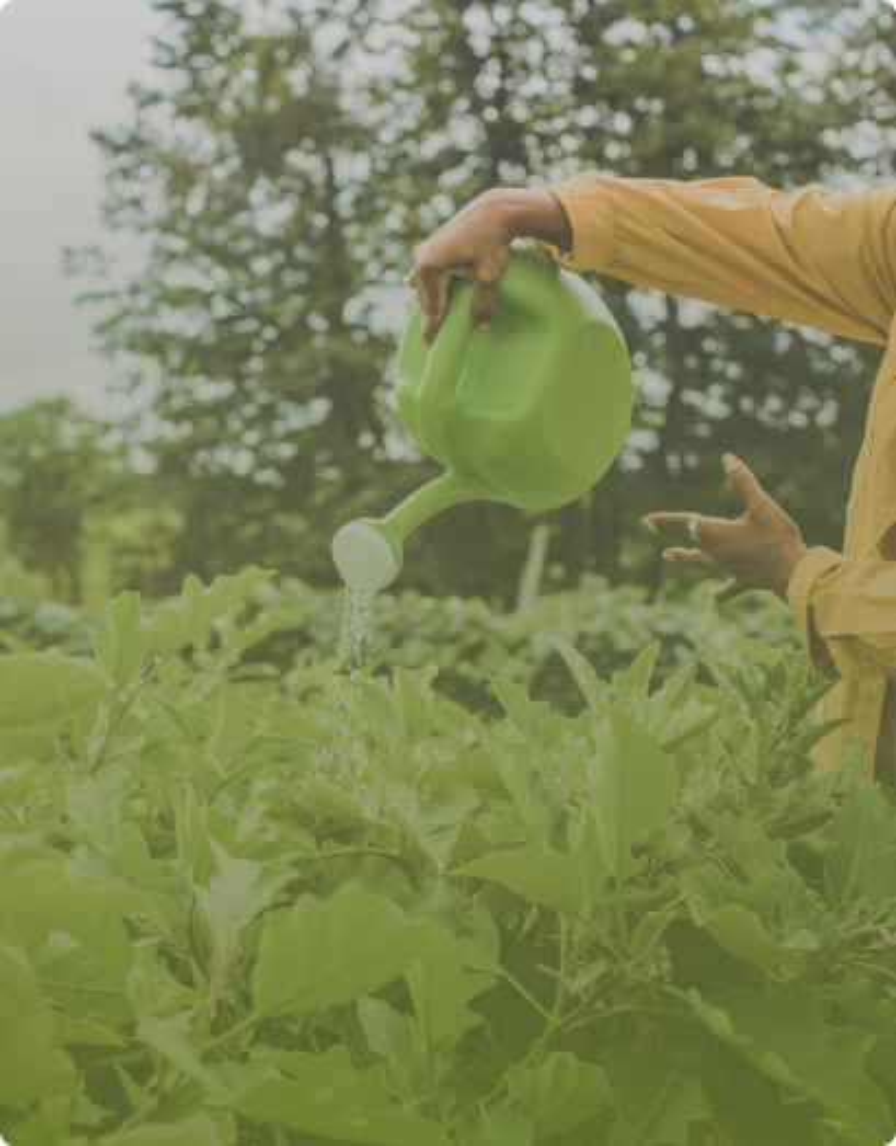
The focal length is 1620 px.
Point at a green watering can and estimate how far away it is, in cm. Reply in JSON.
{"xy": [504, 406], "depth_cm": 196.7}
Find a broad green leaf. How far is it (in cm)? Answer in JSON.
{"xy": [334, 952], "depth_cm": 109.1}
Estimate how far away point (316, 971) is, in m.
1.096
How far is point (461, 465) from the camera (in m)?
2.025
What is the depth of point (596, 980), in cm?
127.8
